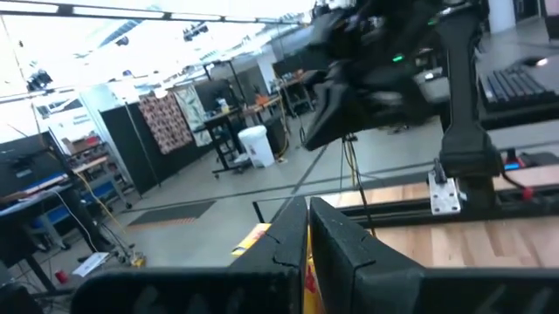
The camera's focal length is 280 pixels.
**Question:** From the camera, how far is the spot at pixel (x=280, y=78) in metres? A rough figure will do. Number only.
**Answer:** 5.2

**Question:** So how far away from us is the spot at pixel (x=60, y=126) in this picture in metres? A rough figure will do. Number only.
**Answer:** 4.5

**Question:** Who's closer to the camera, the spot at pixel (x=29, y=109) or the spot at pixel (x=368, y=157)?
**Answer:** spot at pixel (x=368, y=157)

**Question:** Is the spot at pixel (x=113, y=118) out past 9 m from the camera?
**Answer:** No

**Question:** Check: the spot at pixel (x=318, y=182) nearer than 1.9 m to camera?
**Answer:** No

**Question:** Tell me how far it is between the spot at pixel (x=60, y=126) and the spot at pixel (x=113, y=118). Answer in metres. A rough figure will do. Number only.
**Answer:** 0.8

